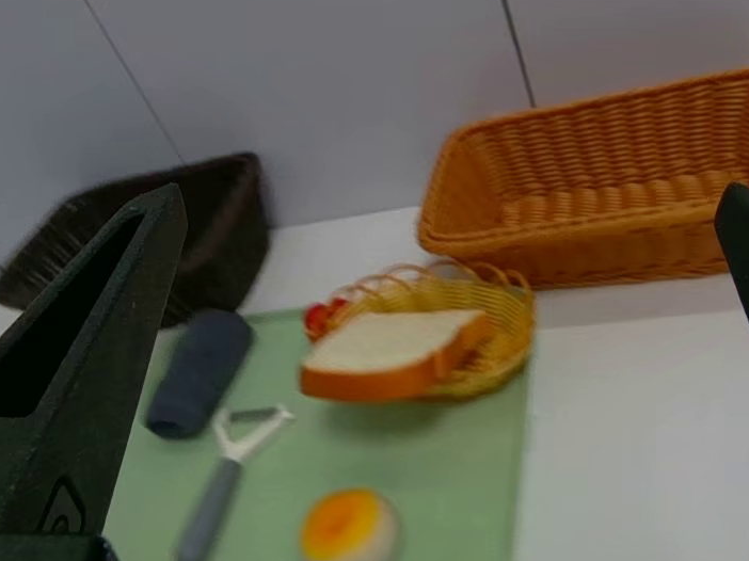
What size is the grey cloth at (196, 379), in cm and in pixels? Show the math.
Physical span: about 11.9 cm
Edges: (169, 438), (229, 312)
Apparent span = sqrt((229 - 169)^2 + (438 - 312)^2) = 140 px
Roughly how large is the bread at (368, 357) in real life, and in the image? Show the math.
Physical span: about 11.5 cm
Edges: (304, 359), (468, 354)
Apparent span = sqrt((468 - 304)^2 + (359 - 354)^2) = 164 px
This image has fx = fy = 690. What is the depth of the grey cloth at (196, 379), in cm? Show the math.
Distance = focal length * physical span / apparent span = 690 * 11.9 / 140 = 58.6 cm
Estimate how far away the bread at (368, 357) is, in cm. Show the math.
Distance = focal length * physical span / apparent span = 690 * 11.5 / 164 = 48.4 cm
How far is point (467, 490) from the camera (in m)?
0.45
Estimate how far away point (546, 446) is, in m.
0.46
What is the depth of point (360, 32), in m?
0.64
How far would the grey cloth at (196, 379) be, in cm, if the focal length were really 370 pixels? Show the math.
Distance = focal length * physical span / apparent span = 370 * 11.9 / 140 = 31.4 cm
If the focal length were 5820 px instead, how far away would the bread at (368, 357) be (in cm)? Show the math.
Distance = focal length * physical span / apparent span = 5820 * 11.5 / 164 = 408.1 cm
